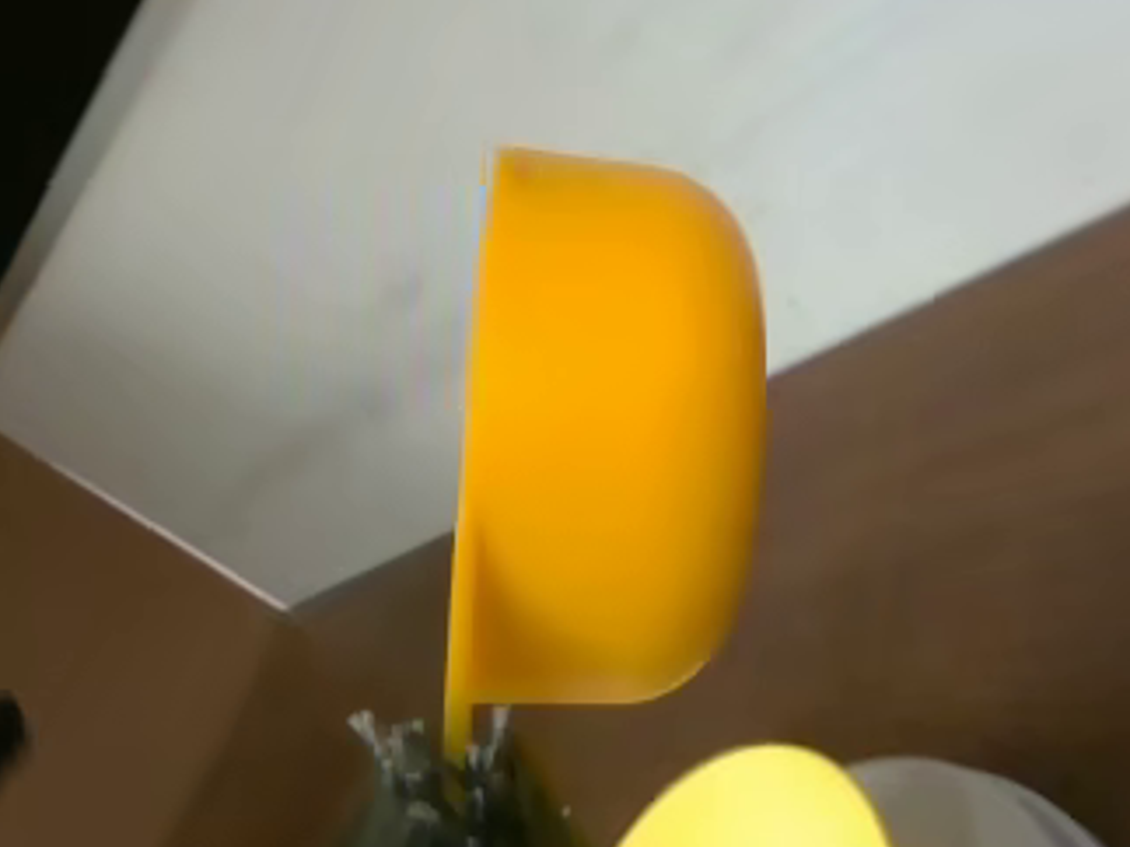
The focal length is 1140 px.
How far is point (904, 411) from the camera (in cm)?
50.6
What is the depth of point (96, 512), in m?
1.063
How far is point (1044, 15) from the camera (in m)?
0.426
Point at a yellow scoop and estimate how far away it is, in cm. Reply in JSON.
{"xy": [613, 418], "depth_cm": 10.4}
